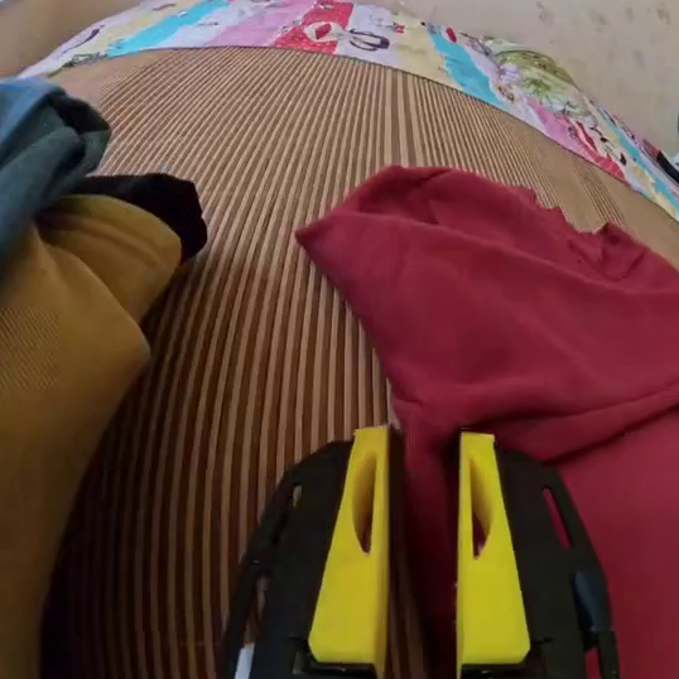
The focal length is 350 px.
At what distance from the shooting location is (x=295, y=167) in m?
0.288

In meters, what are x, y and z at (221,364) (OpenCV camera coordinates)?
(-0.059, 0.010, 0.179)

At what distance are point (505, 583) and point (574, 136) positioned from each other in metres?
0.943

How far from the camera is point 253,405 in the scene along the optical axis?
0.548ft

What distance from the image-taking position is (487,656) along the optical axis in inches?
1.65

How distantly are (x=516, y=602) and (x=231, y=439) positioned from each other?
13.6cm

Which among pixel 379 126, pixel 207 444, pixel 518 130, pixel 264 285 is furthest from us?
pixel 518 130

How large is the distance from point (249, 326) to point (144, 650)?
16.0 centimetres

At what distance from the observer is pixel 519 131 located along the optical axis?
0.513 metres

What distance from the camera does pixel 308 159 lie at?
11.79 inches

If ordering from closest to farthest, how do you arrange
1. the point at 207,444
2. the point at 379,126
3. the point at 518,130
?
the point at 207,444, the point at 379,126, the point at 518,130

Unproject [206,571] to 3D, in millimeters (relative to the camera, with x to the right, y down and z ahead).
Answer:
(-60, 89, 123)

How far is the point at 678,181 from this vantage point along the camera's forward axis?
3.023ft

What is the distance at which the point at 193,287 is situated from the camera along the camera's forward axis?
0.203 m

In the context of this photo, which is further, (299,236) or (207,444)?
(299,236)

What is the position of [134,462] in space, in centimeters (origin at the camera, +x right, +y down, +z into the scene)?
(-9.6, 4.8, 14.5)

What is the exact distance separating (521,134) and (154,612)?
2.323 ft

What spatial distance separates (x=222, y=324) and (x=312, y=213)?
0.356 ft

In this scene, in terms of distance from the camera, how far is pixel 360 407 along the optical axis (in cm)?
17.4

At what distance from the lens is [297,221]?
24.7 cm

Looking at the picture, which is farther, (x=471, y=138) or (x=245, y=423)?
(x=471, y=138)

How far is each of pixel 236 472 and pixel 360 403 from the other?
6.7 cm

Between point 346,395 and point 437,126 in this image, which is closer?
point 346,395
